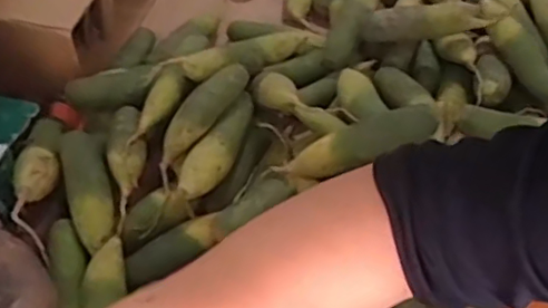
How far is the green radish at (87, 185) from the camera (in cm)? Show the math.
Endpoints: (72, 130), (93, 255)
Actual size ≈ 17.3 cm
Size in pixels = √((93 − 72)² + (255 − 130)²) = 127 px
Focal length ≈ 670 px
Depth = focal length × actual size ÷ size in pixels = 670 × 17.3 ÷ 127 = 91.3 cm
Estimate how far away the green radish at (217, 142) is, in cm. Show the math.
Endpoints: (253, 108), (176, 191)
Actual size ≈ 16.3 cm
Size in pixels = √((253 − 176)² + (191 − 108)²) = 113 px
Depth = focal length × actual size ÷ size in pixels = 670 × 16.3 ÷ 113 = 96.6 cm
